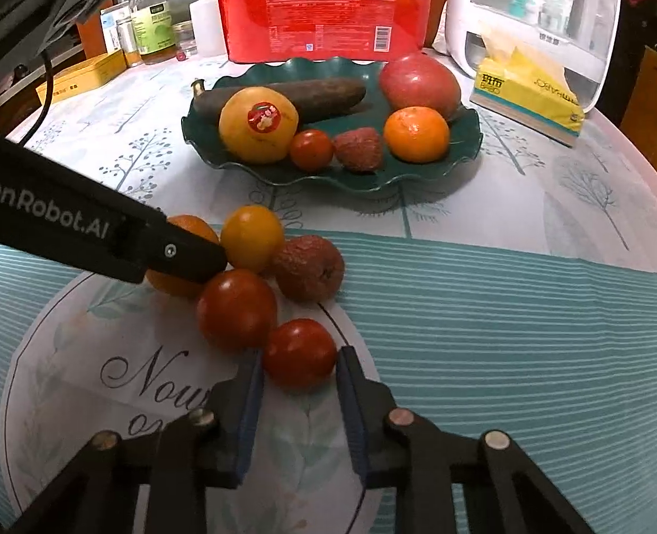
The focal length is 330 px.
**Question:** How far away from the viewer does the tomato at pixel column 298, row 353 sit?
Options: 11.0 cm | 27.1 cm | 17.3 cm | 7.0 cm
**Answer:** 11.0 cm

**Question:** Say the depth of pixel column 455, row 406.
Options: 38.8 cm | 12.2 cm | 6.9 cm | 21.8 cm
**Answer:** 12.2 cm

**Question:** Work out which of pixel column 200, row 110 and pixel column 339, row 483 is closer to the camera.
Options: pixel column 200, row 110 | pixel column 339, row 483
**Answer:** pixel column 339, row 483

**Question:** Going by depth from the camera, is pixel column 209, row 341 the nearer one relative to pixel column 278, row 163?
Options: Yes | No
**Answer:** Yes

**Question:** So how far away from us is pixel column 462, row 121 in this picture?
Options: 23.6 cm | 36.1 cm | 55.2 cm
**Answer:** 23.6 cm

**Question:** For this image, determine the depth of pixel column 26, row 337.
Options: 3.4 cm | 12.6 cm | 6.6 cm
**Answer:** 12.6 cm

